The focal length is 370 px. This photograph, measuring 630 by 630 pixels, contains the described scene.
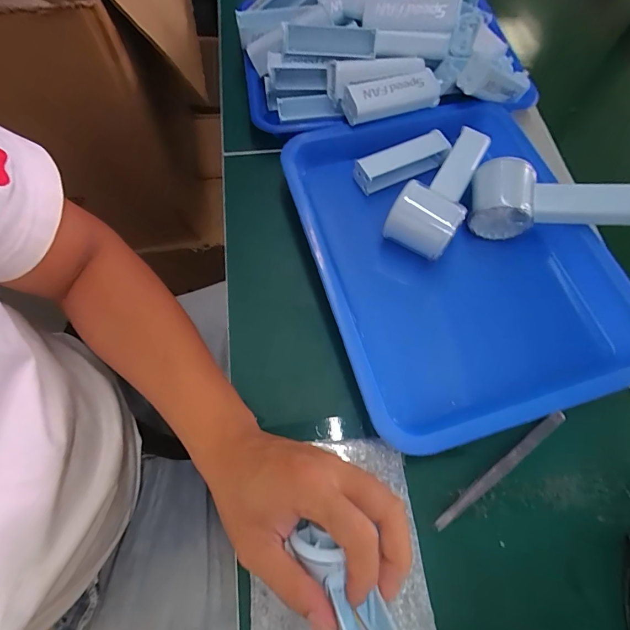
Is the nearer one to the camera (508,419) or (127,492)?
(508,419)

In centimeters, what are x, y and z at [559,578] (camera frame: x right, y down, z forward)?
(17.9, 19.3, 27.1)

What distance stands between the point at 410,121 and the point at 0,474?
18.20 inches

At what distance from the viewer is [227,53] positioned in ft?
1.56

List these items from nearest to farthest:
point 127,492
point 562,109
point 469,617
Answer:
point 469,617 → point 127,492 → point 562,109

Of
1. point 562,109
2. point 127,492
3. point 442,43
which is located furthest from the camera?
point 562,109

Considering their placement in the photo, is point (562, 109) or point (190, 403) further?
point (562, 109)

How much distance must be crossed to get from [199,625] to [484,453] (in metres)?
0.33

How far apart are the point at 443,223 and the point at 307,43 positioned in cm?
25.8

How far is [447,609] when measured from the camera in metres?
0.26

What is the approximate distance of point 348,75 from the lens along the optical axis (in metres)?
0.37

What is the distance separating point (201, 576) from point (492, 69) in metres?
0.61

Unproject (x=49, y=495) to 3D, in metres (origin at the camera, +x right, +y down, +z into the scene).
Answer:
(-0.194, 0.132, 0.272)

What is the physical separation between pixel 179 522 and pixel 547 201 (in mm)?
500

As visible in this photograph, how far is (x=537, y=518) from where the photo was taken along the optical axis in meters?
0.29

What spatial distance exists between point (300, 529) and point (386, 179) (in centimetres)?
32.7

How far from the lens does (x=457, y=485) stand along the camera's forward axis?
0.29 meters

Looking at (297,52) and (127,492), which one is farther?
(297,52)

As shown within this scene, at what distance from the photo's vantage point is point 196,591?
38.5 cm

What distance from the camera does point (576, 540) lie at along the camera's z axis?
0.928 feet

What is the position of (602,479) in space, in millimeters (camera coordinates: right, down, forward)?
(230, 132, 297)

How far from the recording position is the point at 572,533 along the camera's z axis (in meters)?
0.28

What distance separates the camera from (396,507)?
0.718 feet
